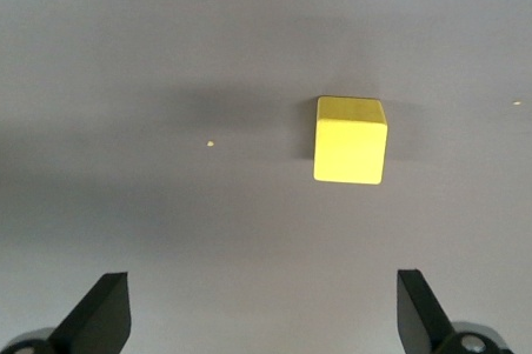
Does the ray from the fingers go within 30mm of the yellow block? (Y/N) N
